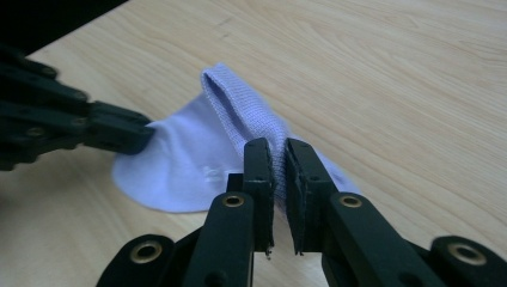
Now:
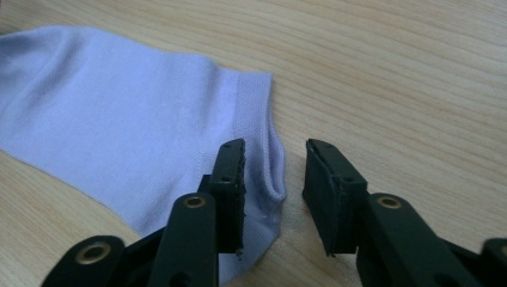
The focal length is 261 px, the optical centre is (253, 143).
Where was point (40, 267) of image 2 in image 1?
out of view
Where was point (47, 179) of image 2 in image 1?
out of view
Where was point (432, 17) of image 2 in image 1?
out of view
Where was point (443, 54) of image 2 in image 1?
out of view
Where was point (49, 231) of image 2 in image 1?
out of view
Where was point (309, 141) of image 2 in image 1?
on the gripper
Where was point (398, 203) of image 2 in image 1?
on the gripper
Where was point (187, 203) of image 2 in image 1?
on the gripper
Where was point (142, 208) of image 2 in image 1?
out of view
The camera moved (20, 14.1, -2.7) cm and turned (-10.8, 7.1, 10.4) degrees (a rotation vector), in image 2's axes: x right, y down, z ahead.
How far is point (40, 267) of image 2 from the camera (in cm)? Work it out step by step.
Match in image 1: out of view, so can't triangulate
Depth by eye ≈ 10.7 cm
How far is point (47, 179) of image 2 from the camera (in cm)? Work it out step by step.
Match in image 1: out of view, so can't triangulate
Depth by eye ≈ 12.1 cm
